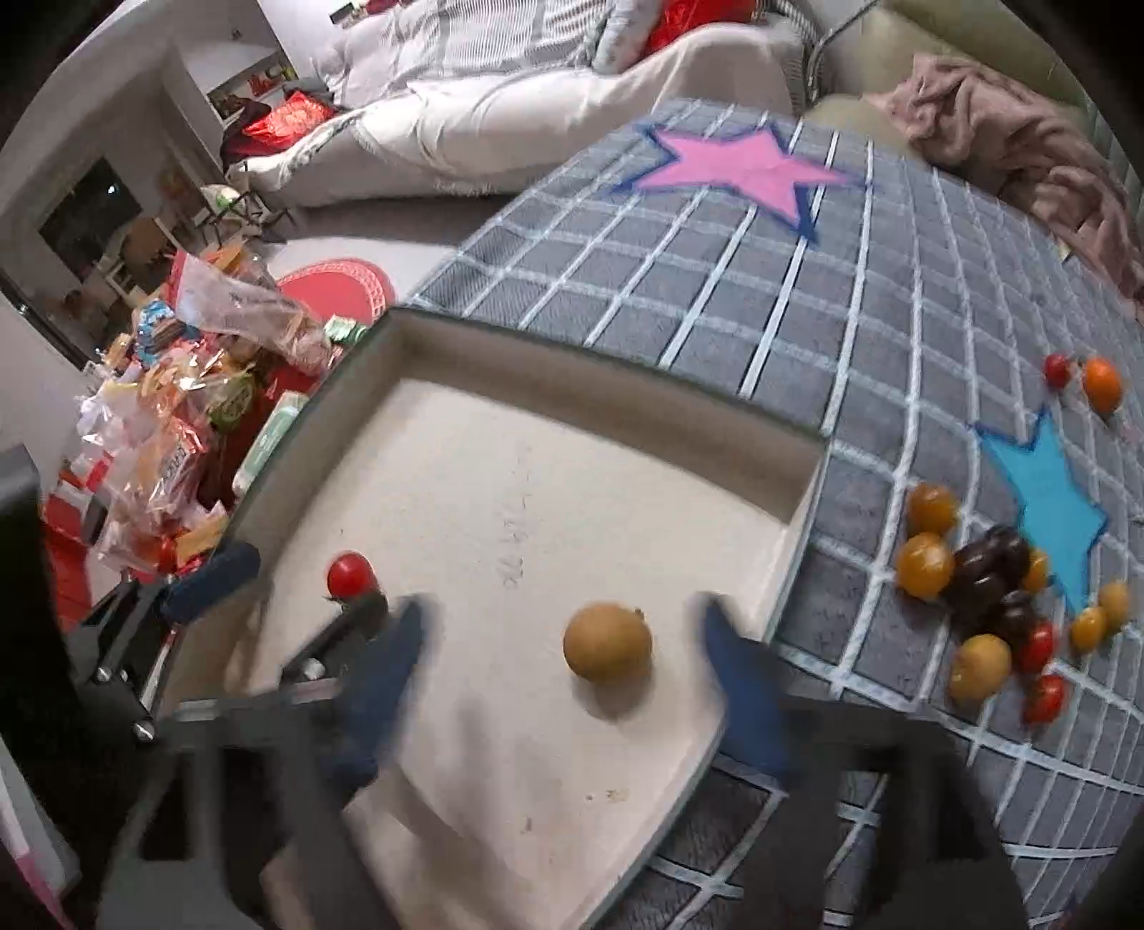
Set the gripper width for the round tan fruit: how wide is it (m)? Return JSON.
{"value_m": 0.026}
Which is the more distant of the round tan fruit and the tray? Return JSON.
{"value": "tray"}
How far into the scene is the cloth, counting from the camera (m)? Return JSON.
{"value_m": 0.202}
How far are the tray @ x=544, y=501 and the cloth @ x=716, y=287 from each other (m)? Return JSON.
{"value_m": 0.145}
